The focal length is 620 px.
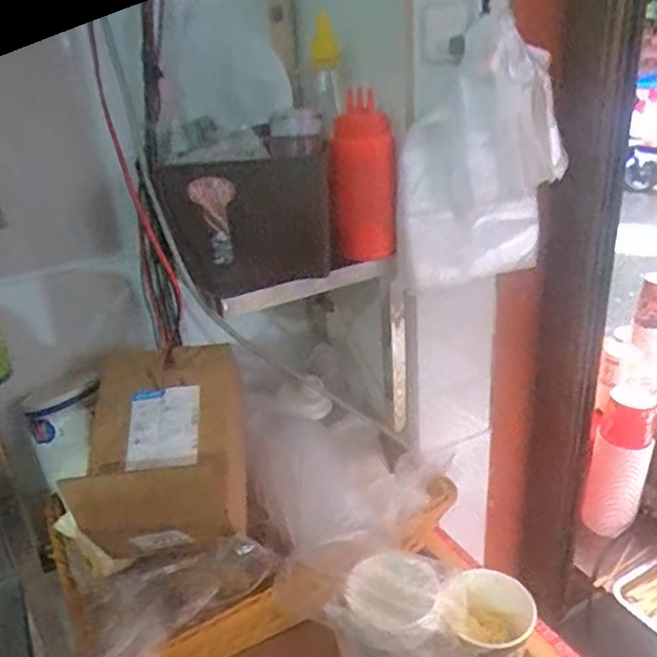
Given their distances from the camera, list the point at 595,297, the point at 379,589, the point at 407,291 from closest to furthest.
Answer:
the point at 379,589 → the point at 407,291 → the point at 595,297

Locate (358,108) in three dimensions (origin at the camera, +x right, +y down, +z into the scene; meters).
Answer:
(0.032, -0.231, 0.653)

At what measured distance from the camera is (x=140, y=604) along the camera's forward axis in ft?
2.007

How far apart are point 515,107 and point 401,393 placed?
359 millimetres

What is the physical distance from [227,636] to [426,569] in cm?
22.4

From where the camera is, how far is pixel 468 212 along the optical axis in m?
0.696

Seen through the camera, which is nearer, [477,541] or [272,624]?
[272,624]

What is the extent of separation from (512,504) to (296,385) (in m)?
0.407

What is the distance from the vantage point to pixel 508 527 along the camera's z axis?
0.965m

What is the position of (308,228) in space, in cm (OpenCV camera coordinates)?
(-2.2, -11.1, 68.6)

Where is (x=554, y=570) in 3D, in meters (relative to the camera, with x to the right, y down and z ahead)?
(0.364, 0.389, 0.991)

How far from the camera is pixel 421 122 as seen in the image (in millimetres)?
648

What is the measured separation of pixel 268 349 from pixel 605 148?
513 millimetres

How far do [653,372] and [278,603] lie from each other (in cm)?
100.7

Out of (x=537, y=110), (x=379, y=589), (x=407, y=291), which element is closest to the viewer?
(x=379, y=589)

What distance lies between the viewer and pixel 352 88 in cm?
64.7

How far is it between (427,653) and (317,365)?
0.441m

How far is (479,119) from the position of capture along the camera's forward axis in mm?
630

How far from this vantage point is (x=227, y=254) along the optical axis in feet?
2.251

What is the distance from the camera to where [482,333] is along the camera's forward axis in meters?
0.800

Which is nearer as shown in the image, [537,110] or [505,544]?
[537,110]

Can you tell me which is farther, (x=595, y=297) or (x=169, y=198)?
(x=595, y=297)

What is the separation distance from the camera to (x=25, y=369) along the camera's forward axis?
77.4 cm
